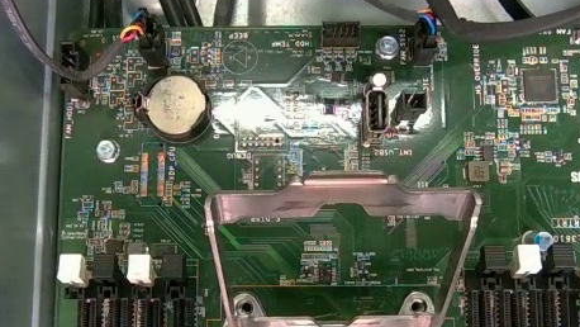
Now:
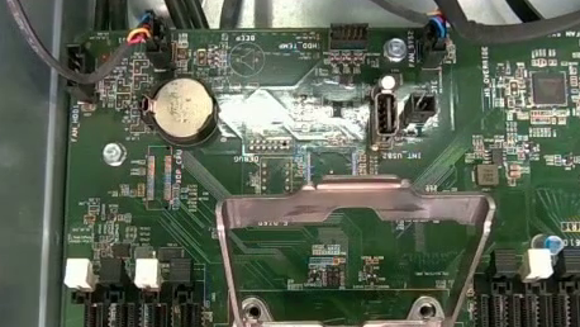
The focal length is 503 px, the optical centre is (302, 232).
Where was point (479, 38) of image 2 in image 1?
[470, 36]
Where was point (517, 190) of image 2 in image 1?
[508, 187]
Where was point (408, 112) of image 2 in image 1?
[399, 109]
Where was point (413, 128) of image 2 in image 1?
[405, 125]
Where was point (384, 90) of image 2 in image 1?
[375, 87]
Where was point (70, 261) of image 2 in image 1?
[63, 257]
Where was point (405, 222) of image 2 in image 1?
[397, 218]
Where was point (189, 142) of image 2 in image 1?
[182, 139]
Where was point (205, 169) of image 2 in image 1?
[198, 165]
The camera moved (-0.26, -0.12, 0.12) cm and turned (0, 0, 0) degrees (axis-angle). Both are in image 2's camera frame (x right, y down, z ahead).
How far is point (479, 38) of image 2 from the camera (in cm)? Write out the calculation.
Same point in image 1: (470, 36)
Lens distortion: small
Without the rotation = (470, 36) rotated by (0, 0, 0) degrees = (470, 36)
Shift in x = 470 - 479 = -9 px, too small to triangulate
Depth ~ 15.9 cm
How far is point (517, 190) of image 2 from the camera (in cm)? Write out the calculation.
Same point in image 1: (508, 187)
Lens distortion: small
Without the rotation = (508, 187) rotated by (0, 0, 0) degrees = (508, 187)
Shift in x = 508 - 517 = -9 px, too small to triangulate
Depth ~ 16.6 cm
